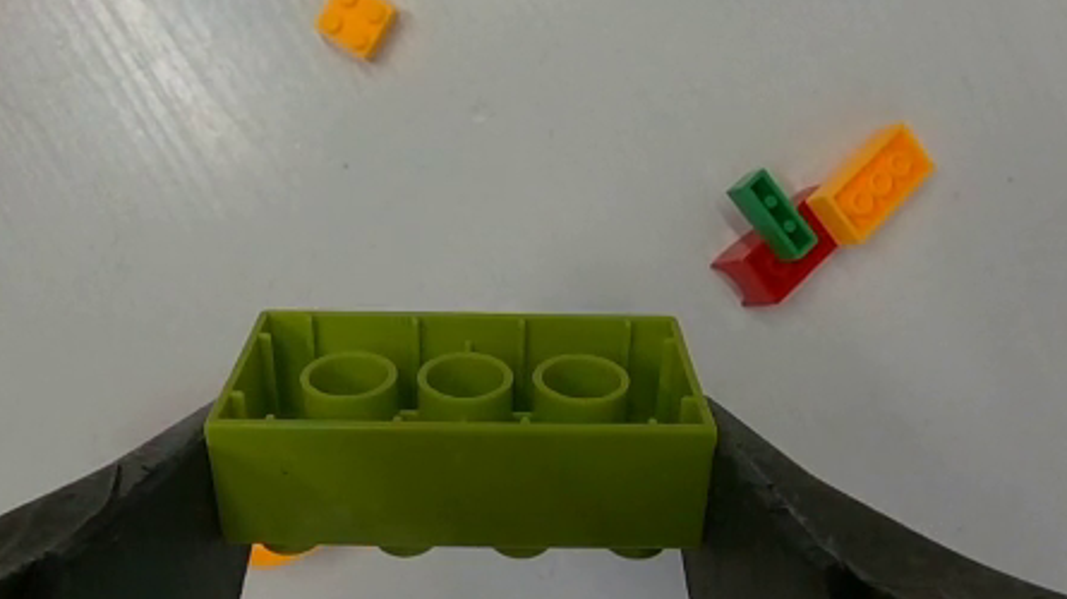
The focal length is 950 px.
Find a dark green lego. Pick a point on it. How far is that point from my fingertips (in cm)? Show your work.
Where the fingertips would meet: at (467, 414), depth: about 14.9 cm
Dark green lego: at (756, 195), depth: about 23.7 cm
Forward = object depth - fingertip depth = 23.7 - 14.9 = 8.8 cm
Right of the fingertips: about 7.0 cm
Down from the fingertips: about -4.4 cm
Straight-line distance = sqrt(forward^2 + right^2 + down^2) = sqrt(8.8^2 + 7.0^2 + (-4.4)^2) = 12.1 cm
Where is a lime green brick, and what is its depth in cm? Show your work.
Location: (334, 446)
Edge pixels: (207, 429), (715, 434)
Span in pixels = sqrt((715 - 207)^2 + (434 - 429)^2) = 508 px
True span: about 6.5 cm
Distance from the camera = focal length * true span / span in pixels = 950 * 6.5 / 508 = 12.2 cm
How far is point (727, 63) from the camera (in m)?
0.255
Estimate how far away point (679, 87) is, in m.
0.257
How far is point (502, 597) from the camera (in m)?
0.285
